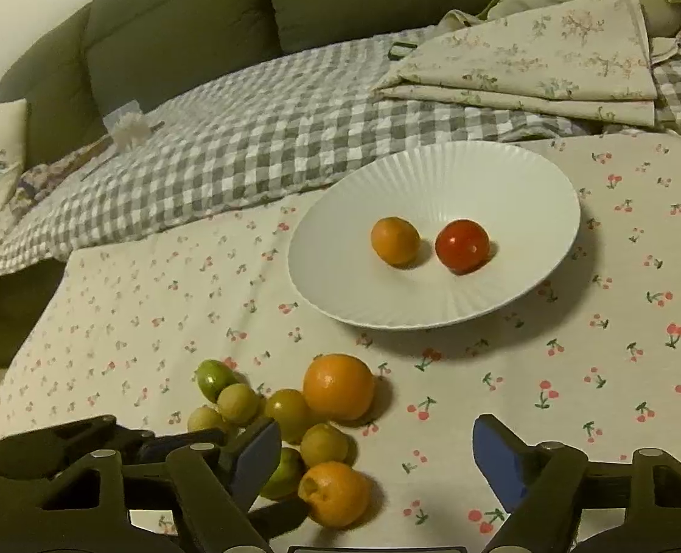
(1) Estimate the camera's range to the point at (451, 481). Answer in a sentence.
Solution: The z-distance from the camera to the point at (451, 481) is 20.9 centimetres.
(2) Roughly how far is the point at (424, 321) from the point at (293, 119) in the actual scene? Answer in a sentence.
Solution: The segment joining the point at (424, 321) and the point at (293, 119) has a length of 35.8 centimetres.
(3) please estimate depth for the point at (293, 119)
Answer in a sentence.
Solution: In this image, the depth of the point at (293, 119) is roughly 52.1 centimetres.
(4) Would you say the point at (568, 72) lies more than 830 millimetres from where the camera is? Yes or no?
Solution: no
